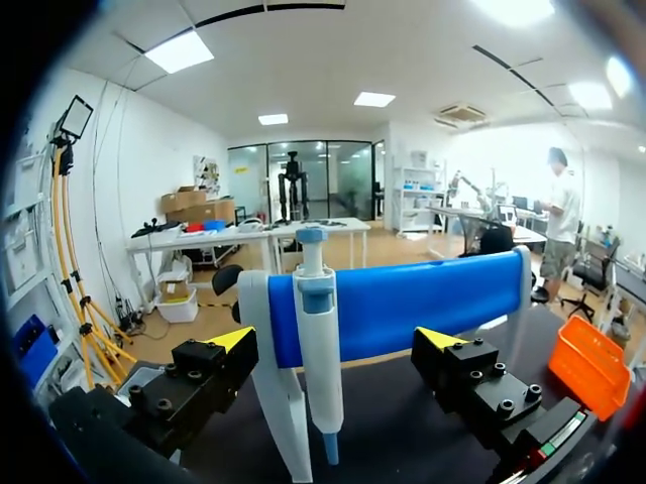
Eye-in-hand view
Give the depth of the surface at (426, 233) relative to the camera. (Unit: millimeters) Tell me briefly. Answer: The range from the camera to the surface at (426, 233) is 4364 millimeters.
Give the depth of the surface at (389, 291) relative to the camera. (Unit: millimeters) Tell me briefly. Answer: The range from the camera to the surface at (389, 291) is 150 millimeters.
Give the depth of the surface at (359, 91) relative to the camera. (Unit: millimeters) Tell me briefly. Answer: The range from the camera to the surface at (359, 91) is 2620 millimeters.
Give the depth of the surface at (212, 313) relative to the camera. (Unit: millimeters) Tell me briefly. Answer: The range from the camera to the surface at (212, 313) is 1759 millimeters.
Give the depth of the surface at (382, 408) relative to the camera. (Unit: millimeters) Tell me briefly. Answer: The range from the camera to the surface at (382, 408) is 273 millimeters.
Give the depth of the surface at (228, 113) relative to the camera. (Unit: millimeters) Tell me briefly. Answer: The range from the camera to the surface at (228, 113) is 2997 millimeters.
